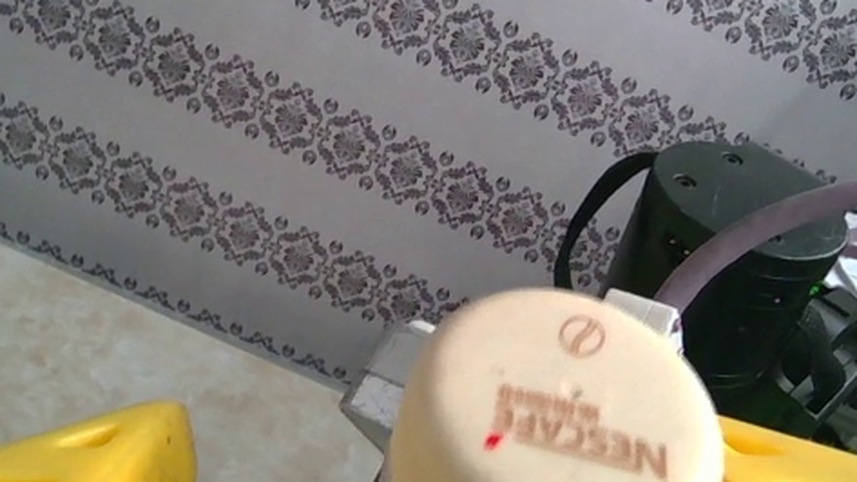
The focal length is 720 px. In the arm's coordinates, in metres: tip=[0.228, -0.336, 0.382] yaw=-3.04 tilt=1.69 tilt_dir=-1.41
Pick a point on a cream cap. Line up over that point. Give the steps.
Cream cap: pixel (560, 441)
Spot straight below the gripper: below the picture
Gap right in the picture ~ 0.005 m
Gap up in the picture ~ -0.024 m, after correcting for the viewing angle (in raw pixels, the point is above the landing spot)
Picture right, in the arm's axes = (cos(yaw), sin(yaw)) = (cos(-3.04), sin(-3.04)) = (-0.995, -0.101)
Picture up, in the arm's axes = (-sin(yaw), cos(yaw)) = (0.101, -0.995)
Move = gap right * picture right + gap up * picture up = 0.005 * (-0.995, -0.101) + (-0.024) * (0.101, -0.995) = (-0.007, 0.023) m
Goal = tip + move = (0.228, -0.336) + (-0.007, 0.023) = (0.221, -0.313) m
Distance to move = sqrt((-0.007)**2 + 0.023**2) = 0.024 m
Lined up to begin with (within 0.02 m)? 0.024 >= 0.02, so no
